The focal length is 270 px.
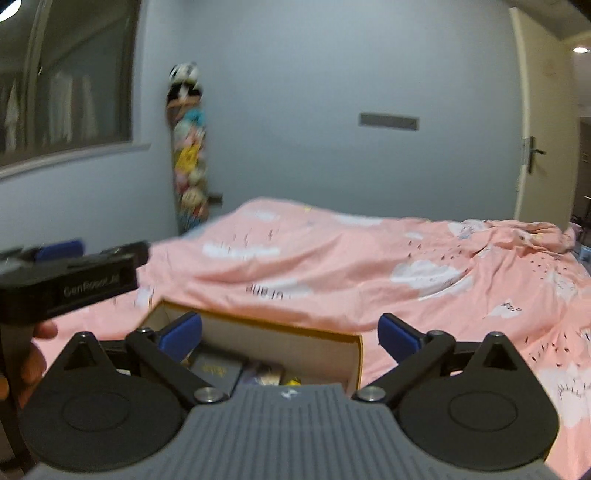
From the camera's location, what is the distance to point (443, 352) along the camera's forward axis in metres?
0.072

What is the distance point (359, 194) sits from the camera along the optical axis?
192.6cm

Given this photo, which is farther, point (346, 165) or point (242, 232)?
point (346, 165)

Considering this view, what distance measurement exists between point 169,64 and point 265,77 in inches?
32.79

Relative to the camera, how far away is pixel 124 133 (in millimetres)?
1577

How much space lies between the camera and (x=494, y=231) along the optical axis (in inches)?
33.66

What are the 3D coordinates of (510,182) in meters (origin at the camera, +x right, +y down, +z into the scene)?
(1.618, -0.480, 1.512)

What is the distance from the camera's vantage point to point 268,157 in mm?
2000

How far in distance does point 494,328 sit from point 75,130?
2.067 meters

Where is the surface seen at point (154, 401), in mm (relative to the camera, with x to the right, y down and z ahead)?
(-30, 34, 50)

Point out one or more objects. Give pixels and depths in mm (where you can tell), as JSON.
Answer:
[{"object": "door", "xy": [543, 122]}, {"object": "dark booklet", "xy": [214, 369], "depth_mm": 371}, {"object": "yellow toy", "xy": [294, 382]}]

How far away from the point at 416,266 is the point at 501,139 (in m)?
1.660

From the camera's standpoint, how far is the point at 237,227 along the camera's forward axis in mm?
986

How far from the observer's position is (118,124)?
152.5 cm

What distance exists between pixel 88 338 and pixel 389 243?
709mm

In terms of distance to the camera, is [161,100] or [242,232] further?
[161,100]

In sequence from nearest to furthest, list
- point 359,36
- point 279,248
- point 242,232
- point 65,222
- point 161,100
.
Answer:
1. point 279,248
2. point 242,232
3. point 65,222
4. point 359,36
5. point 161,100

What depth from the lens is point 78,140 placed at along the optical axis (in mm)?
1222
